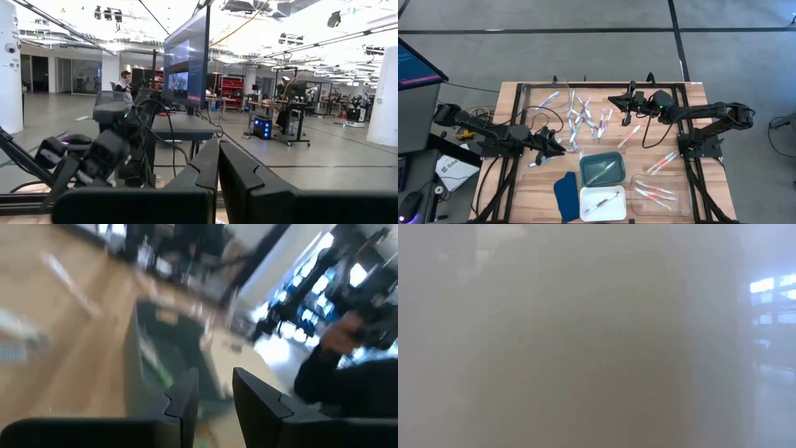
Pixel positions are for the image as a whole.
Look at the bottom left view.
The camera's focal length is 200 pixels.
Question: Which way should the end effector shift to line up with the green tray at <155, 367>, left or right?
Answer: left

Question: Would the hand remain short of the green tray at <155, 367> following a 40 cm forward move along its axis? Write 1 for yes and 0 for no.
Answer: 0

